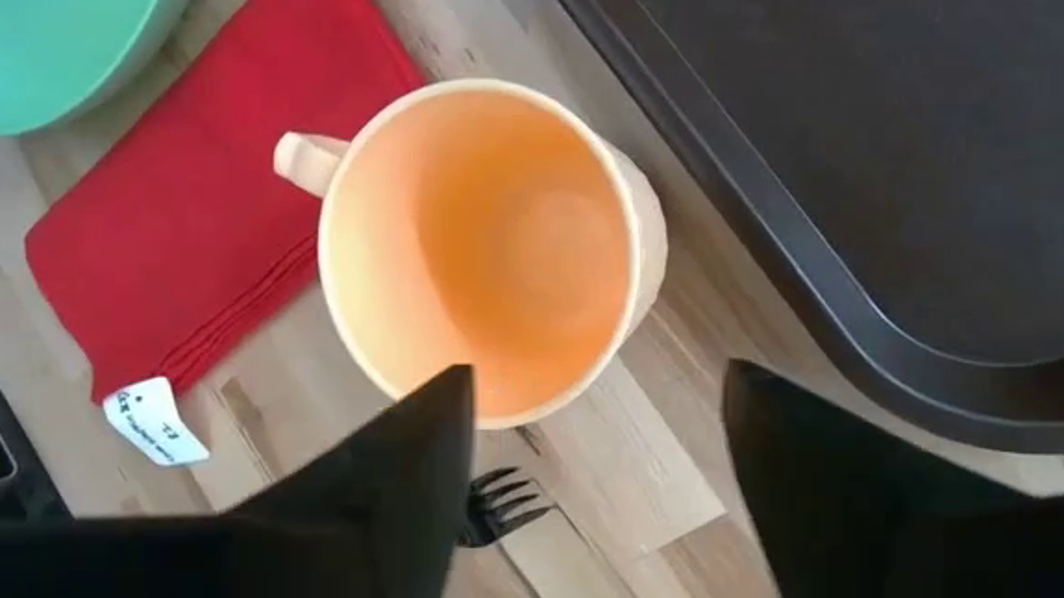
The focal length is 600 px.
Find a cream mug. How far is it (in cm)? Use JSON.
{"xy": [494, 245], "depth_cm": 23.3}
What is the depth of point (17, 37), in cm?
30.9
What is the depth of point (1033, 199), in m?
0.183
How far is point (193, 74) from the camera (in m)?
0.274
